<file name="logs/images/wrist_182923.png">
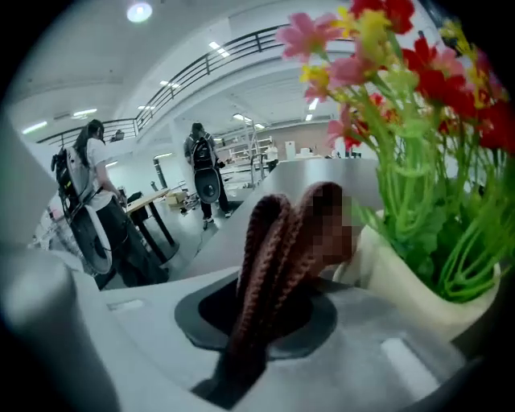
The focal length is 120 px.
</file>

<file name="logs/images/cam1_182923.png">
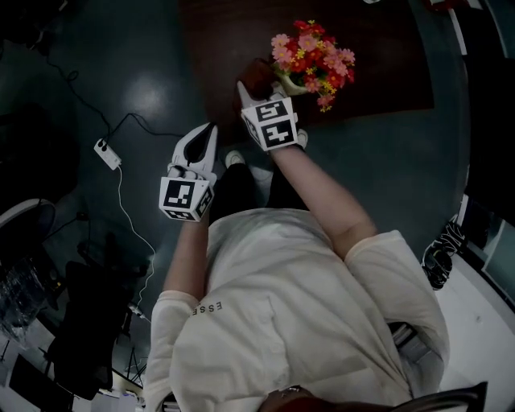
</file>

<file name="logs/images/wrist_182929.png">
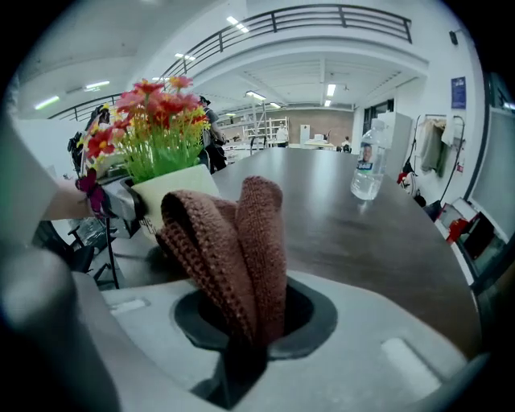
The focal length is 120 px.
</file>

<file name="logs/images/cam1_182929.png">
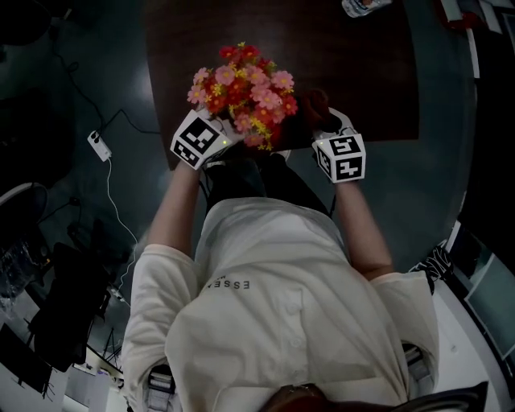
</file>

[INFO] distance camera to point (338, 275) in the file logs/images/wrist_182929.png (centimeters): 13.4
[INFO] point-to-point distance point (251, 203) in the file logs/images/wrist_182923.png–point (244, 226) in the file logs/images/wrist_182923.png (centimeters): 10.1
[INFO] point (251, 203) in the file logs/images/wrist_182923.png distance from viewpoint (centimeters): 31.4
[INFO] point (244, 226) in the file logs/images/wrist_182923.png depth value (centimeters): 22.3
